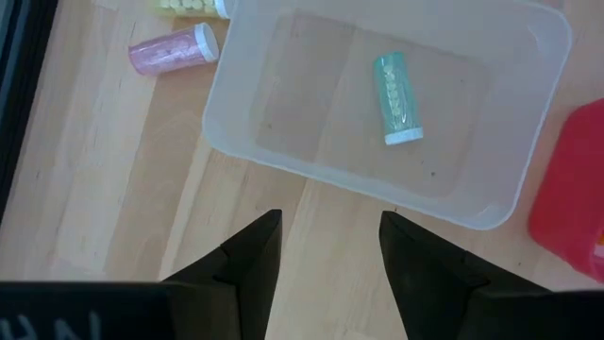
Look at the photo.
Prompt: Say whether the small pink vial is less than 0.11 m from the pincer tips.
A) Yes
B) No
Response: B)

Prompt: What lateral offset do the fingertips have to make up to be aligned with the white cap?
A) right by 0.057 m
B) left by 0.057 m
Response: A)

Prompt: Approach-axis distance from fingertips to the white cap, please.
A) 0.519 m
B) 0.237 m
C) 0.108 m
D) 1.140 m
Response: C)

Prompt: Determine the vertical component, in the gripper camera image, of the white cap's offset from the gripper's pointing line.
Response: Up by 0.008 m.

